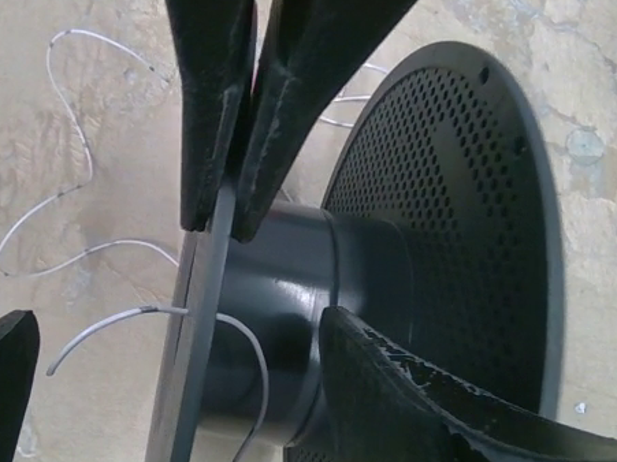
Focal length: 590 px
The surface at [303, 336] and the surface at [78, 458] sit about 179 millimeters from each other.
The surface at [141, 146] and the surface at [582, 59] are 256 millimeters apart.
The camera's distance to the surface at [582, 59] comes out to 363 millimeters.
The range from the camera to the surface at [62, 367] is 285 millimeters.
